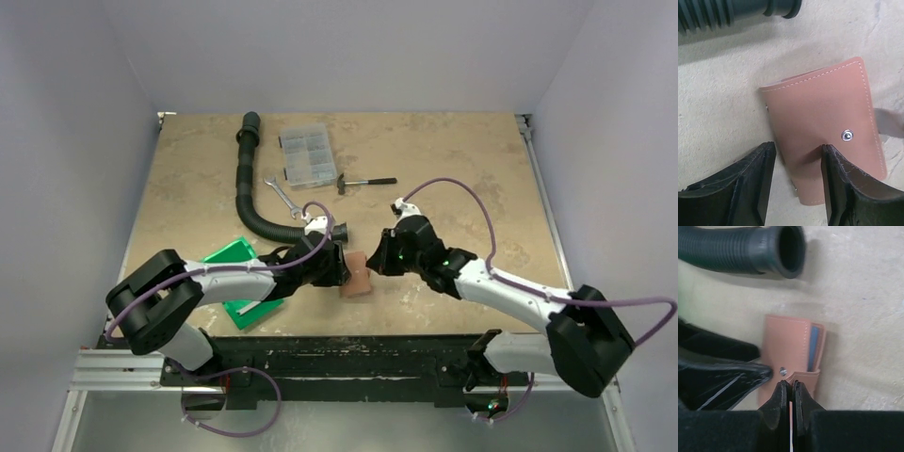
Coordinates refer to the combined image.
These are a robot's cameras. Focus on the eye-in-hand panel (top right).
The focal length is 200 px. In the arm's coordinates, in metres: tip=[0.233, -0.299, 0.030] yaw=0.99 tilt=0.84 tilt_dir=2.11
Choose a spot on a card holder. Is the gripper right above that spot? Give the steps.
Card holder: at (822, 118)
Where the gripper would land: (797, 148)
Gap right in the picture ≈ 0.015 m
Gap up in the picture ≈ 0.022 m
Picture right, in the arm's axes = (cos(yaw), sin(yaw)) = (cos(0.99), sin(0.99)) = (0.549, 0.836)
Picture up, in the arm's axes = (-sin(yaw), cos(yaw)) = (-0.836, 0.549)
Move = gap right × picture right + gap up × picture up = 0.015 × (0.549, 0.836) + 0.022 × (-0.836, 0.549) = (-0.010, 0.025) m
Target = tip + move = (0.233, -0.299) + (-0.010, 0.025) = (0.223, -0.274) m
Distance to move = √((-0.010)² + 0.025²) = 0.027 m
Lined up (within 0.02 m)? 0.027 ≥ 0.02, so no
